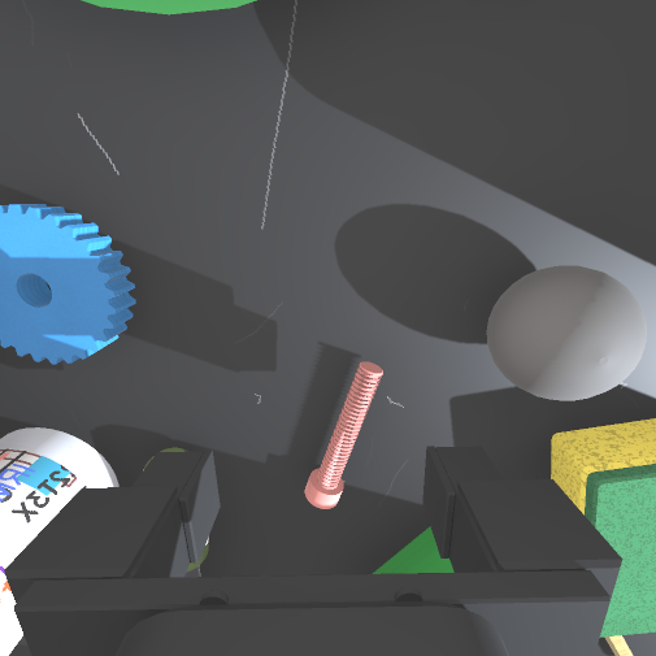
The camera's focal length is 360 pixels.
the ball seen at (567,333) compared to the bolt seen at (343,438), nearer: The ball.
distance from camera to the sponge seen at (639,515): 128 millimetres.
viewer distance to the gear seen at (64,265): 123 millimetres.
